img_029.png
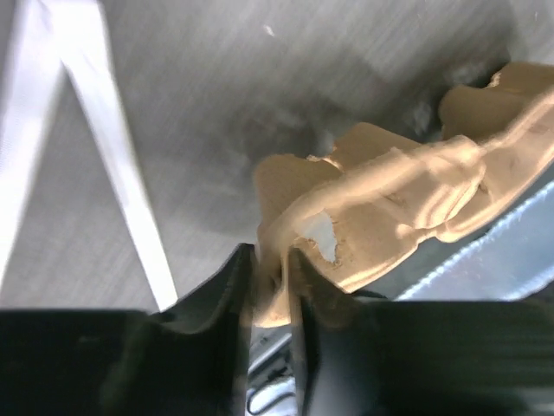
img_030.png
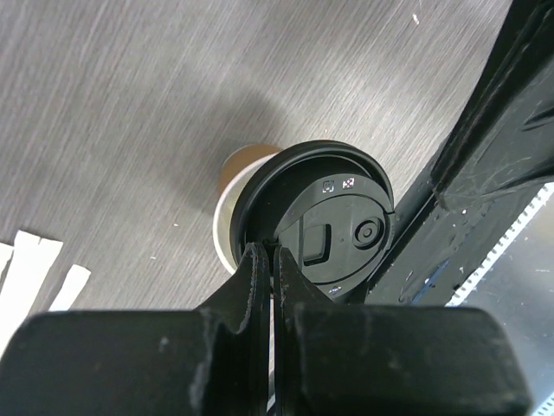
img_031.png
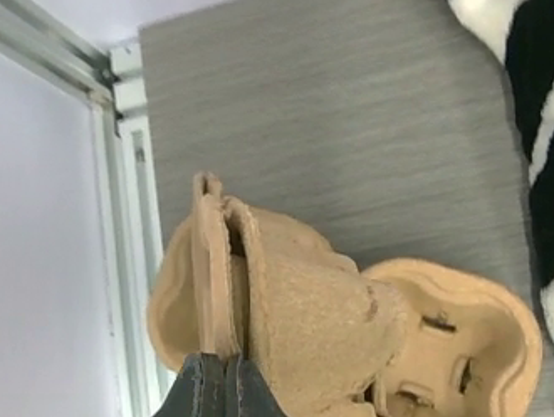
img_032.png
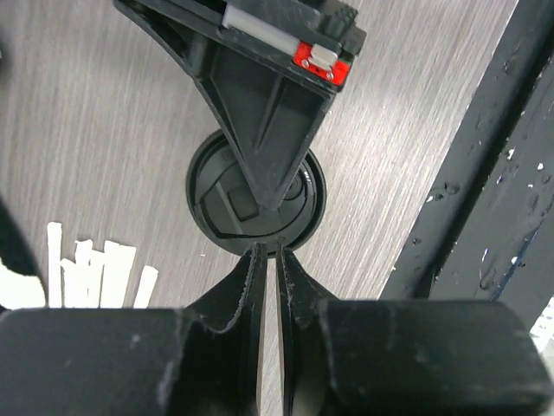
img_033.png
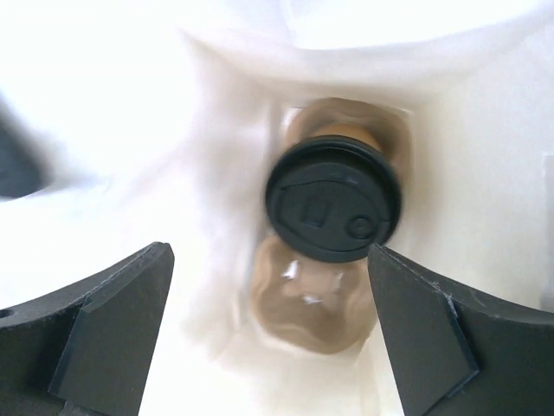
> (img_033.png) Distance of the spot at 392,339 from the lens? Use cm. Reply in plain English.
The spot at 392,339 sits about 12 centimeters away.
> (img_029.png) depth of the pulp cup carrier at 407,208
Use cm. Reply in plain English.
Around 14 centimeters.
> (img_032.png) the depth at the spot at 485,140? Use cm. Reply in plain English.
30 centimeters or so.
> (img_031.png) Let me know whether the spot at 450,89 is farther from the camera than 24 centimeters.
yep
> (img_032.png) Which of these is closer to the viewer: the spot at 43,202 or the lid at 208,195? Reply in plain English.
That would be the lid at 208,195.
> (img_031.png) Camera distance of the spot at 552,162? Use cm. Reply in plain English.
Around 37 centimeters.
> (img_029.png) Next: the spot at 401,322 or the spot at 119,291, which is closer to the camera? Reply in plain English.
The spot at 401,322 is nearer.
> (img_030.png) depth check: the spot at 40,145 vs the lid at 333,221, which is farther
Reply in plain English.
The spot at 40,145 is farther.
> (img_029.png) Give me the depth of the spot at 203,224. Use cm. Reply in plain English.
Looks like 19 centimeters.
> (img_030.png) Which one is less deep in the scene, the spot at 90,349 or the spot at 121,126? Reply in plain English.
That would be the spot at 90,349.
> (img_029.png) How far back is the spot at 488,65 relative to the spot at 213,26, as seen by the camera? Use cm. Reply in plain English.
That's about 6 centimeters.
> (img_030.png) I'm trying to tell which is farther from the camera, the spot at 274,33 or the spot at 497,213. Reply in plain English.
The spot at 497,213 is more distant.
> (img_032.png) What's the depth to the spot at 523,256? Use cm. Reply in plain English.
31 centimeters or so.
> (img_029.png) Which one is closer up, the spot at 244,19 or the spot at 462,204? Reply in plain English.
the spot at 244,19
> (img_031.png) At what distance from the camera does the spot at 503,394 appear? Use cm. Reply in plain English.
About 33 centimeters.
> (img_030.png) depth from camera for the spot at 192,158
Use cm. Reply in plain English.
26 centimeters.
